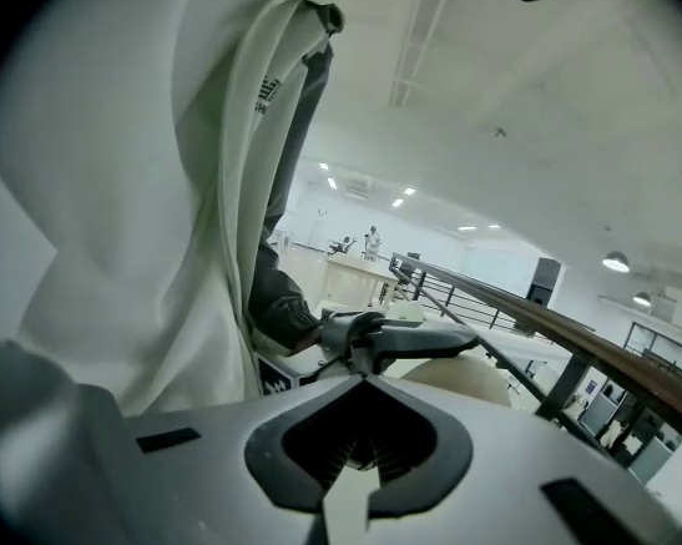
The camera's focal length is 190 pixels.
Prompt: Camera distance of the point at (256, 334), in millimetres?
Response: 188

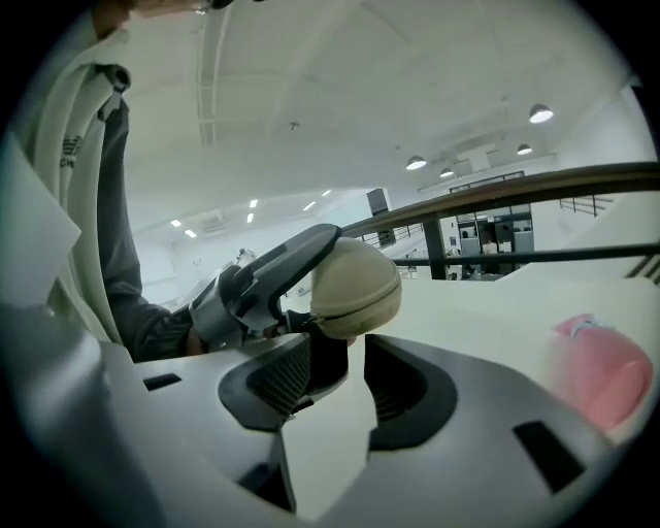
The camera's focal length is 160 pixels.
Prompt: Camera distance of the point at (222, 262), in millimetres?
Response: 4286

